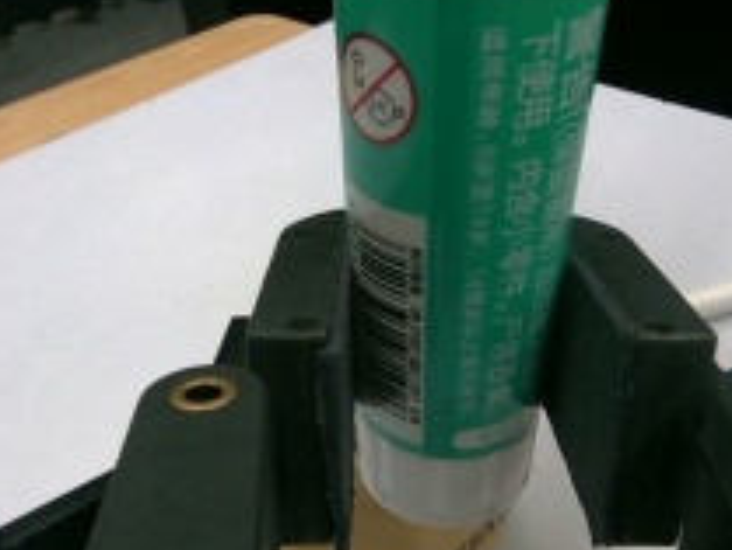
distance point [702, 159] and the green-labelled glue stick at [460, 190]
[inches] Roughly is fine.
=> About 15 inches.
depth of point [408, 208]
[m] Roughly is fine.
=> Roughly 0.08 meters from the viewpoint.
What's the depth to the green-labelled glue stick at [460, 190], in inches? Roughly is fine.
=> I'd estimate 3 inches.
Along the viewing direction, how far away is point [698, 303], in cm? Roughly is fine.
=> Roughly 30 centimeters.
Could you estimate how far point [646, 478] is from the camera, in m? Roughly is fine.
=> Depth: 0.08 meters.
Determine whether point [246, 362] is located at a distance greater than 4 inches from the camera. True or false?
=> False.
